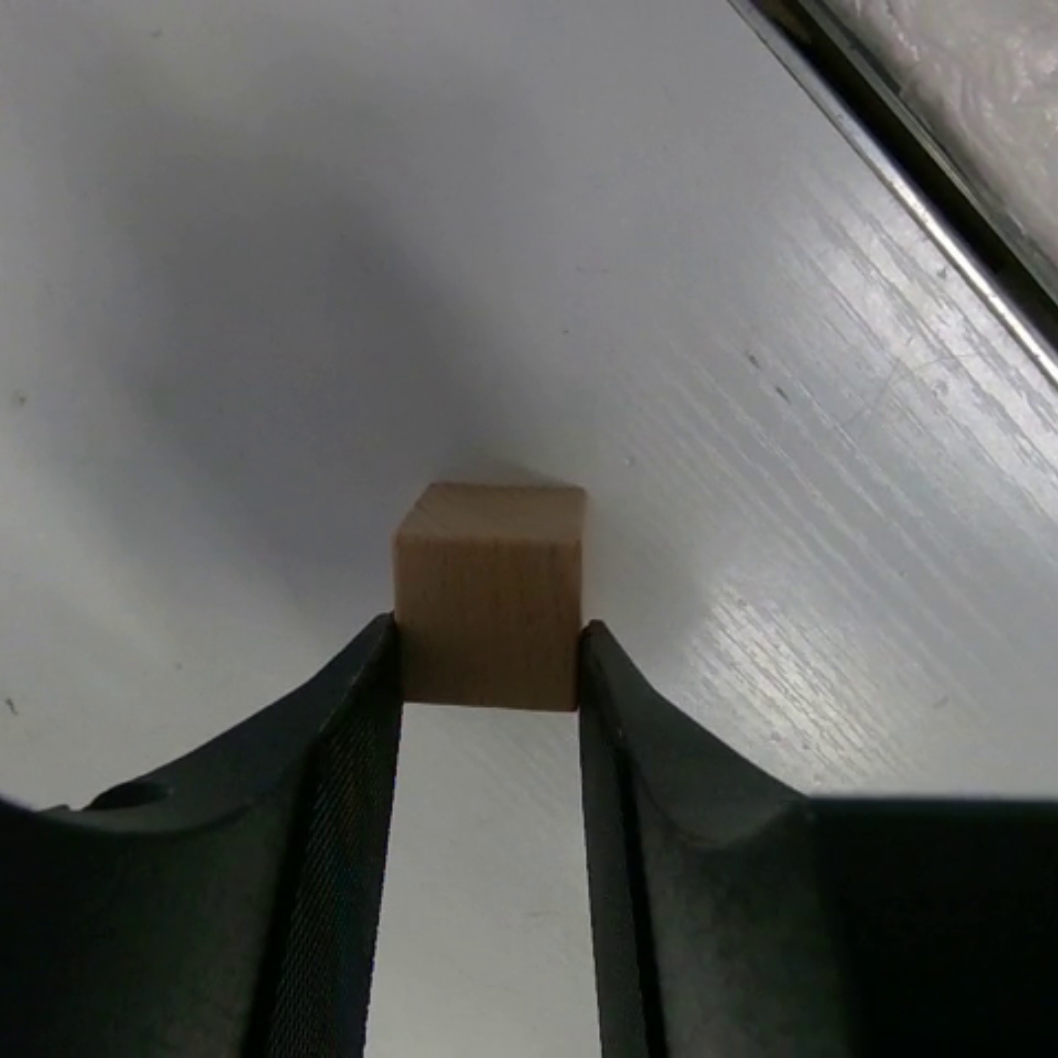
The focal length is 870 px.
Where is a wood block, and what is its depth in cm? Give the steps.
Pixel: (490, 589)
Edge pixels: (483, 706), (490, 484)
Size in pixels = sqrt((490 - 483)^2 + (706 - 484)^2) = 222 px
True size: about 3.9 cm
Distance = focal length * true size / size in pixels = 870 * 3.9 / 222 = 15.3 cm
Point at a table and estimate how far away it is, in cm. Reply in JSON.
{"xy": [153, 329], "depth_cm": 15.6}
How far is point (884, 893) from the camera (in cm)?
3.2
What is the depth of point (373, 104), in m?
0.140
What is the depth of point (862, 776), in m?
0.170
